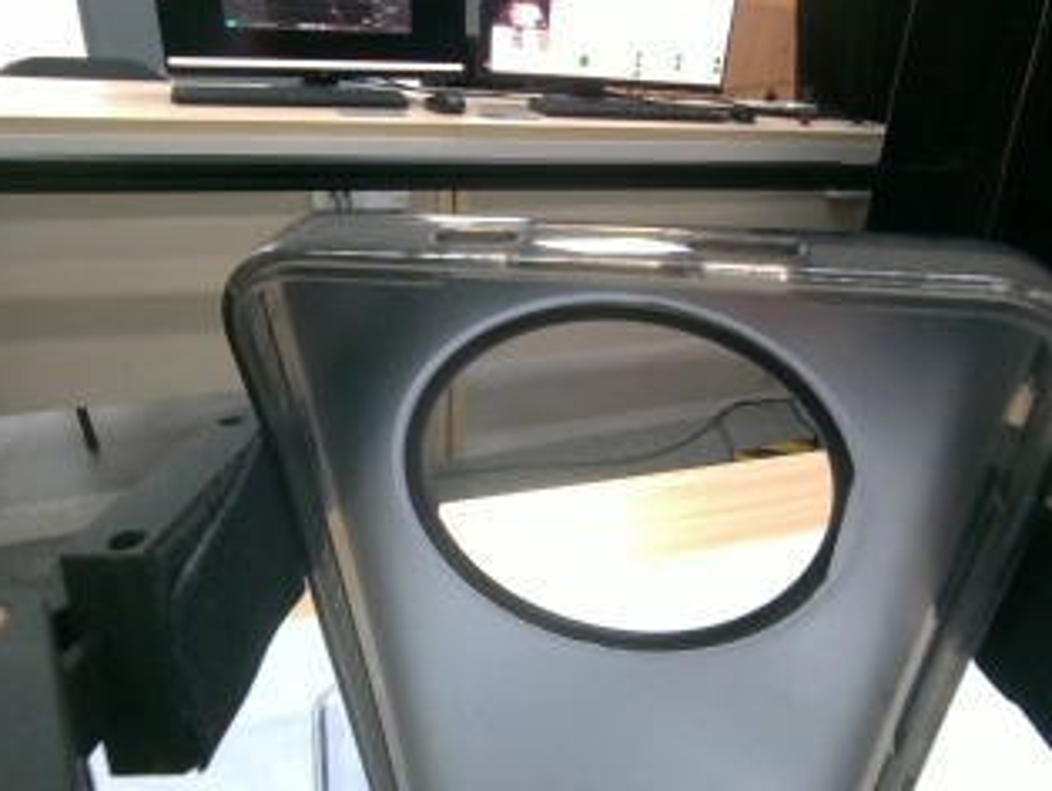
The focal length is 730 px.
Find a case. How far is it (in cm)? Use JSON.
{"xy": [926, 340], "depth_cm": 6.5}
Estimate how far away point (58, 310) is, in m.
1.21
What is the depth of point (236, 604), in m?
0.07
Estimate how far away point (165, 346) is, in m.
1.29
